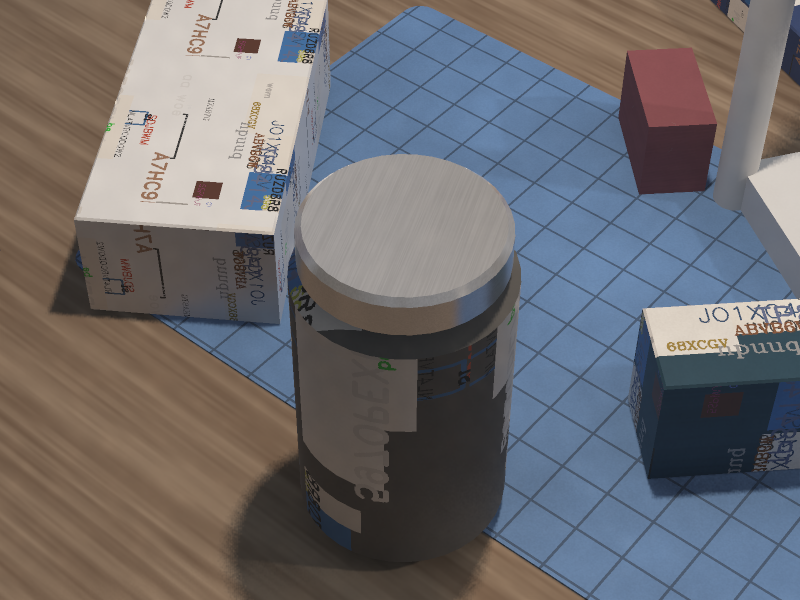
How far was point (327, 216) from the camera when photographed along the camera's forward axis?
0.46m

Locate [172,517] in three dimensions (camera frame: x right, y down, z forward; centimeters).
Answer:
(-7.6, 7.2, 54.3)

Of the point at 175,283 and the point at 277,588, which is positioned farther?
the point at 175,283

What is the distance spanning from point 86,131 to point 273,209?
13.9 cm

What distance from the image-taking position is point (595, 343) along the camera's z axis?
0.60m

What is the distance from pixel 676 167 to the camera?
0.64 meters

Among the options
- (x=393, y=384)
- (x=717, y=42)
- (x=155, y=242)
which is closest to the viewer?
(x=393, y=384)

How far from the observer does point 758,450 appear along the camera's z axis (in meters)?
0.55

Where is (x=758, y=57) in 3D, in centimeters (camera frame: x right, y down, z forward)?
(13.0, -8.8, 59.3)

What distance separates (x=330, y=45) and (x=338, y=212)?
0.27m

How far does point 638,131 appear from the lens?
2.123 feet

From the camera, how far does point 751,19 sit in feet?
1.92

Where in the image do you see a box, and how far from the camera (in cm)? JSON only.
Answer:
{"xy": [207, 160], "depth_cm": 59.5}

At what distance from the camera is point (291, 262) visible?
18.80 inches

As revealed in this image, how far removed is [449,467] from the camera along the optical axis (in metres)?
0.49

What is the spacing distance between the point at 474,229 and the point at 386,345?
41 mm

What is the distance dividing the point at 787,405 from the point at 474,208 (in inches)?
5.41

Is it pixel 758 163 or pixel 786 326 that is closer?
pixel 786 326
